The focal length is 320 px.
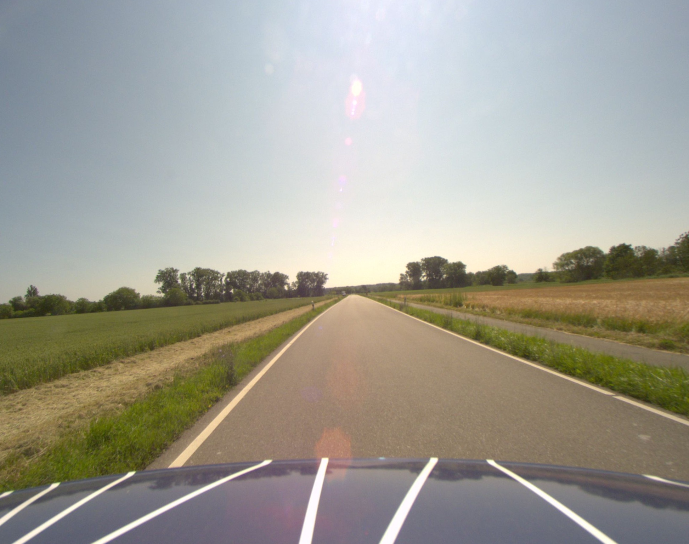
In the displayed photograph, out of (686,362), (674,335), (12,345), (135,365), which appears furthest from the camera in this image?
(12,345)

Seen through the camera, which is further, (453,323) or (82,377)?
(453,323)

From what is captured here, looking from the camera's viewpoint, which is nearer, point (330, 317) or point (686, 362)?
point (686, 362)

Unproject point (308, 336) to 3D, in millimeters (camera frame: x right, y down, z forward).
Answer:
(-1413, 2501, 12112)

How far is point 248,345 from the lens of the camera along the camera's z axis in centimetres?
1047

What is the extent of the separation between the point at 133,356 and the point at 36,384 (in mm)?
4324

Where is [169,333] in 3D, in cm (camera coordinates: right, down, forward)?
(-943, 331, 1660)

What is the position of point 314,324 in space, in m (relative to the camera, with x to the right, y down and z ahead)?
(-1.59, 2.77, 16.53)

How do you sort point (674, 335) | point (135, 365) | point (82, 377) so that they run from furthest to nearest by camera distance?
point (135, 365) → point (82, 377) → point (674, 335)

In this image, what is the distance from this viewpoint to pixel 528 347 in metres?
8.18

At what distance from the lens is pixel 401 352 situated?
28.4 feet

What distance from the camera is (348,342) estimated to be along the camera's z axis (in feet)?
34.5

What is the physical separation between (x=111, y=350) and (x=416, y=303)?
103 feet

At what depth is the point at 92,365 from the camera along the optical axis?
11.0 meters

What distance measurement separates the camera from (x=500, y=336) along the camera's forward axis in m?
9.60

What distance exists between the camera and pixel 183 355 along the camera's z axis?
41.3ft

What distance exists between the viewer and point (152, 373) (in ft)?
31.0

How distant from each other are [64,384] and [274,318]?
22.7 meters

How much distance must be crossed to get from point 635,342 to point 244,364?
36.5 ft

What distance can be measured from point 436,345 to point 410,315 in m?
10.2

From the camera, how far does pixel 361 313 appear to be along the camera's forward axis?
2281 centimetres

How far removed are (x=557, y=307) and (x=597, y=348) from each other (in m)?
8.70

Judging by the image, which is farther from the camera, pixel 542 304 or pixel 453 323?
pixel 542 304
